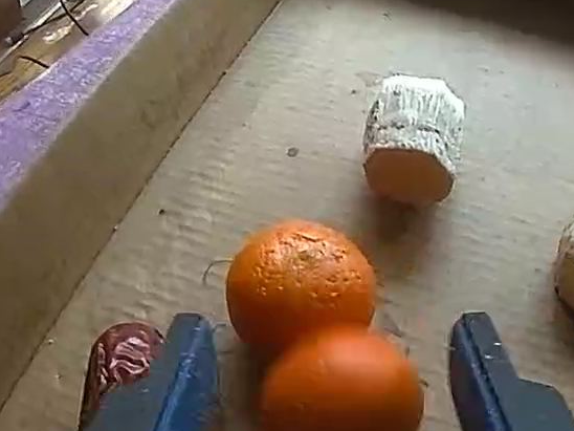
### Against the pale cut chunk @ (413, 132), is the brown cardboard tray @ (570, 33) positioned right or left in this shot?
right

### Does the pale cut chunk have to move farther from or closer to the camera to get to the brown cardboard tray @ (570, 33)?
farther

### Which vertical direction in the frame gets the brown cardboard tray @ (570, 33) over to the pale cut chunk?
down

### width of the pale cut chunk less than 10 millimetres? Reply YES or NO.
NO

